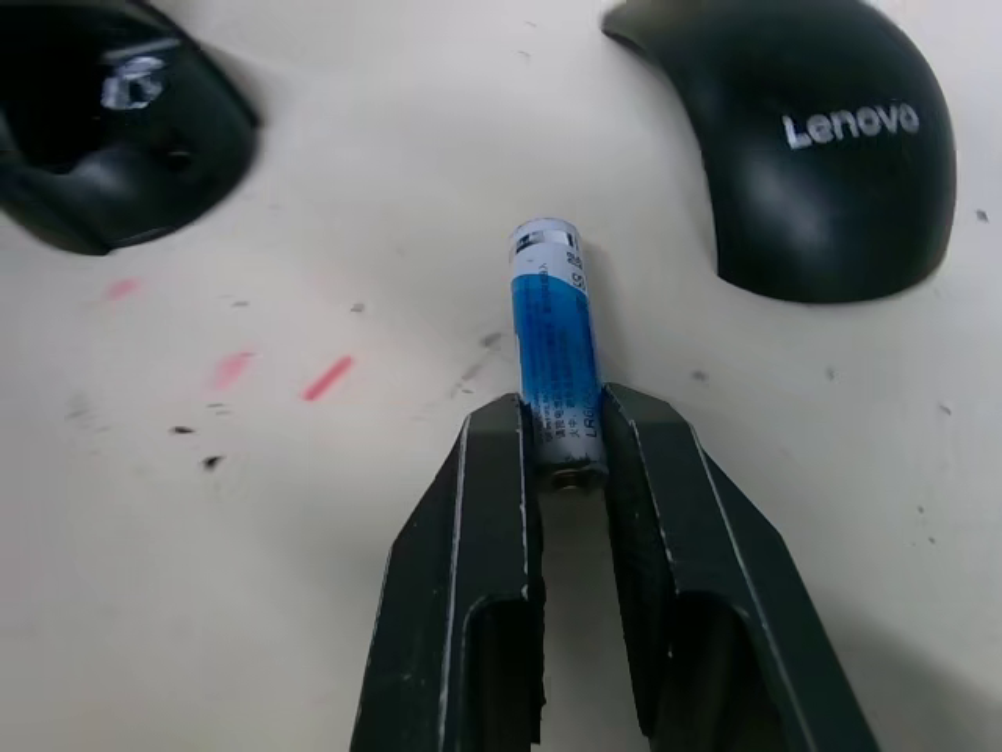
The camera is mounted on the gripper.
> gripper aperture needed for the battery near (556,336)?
1.3 cm
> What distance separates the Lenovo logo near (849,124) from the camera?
11.5 cm
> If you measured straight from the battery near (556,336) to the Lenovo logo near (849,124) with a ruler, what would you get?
7.2 cm
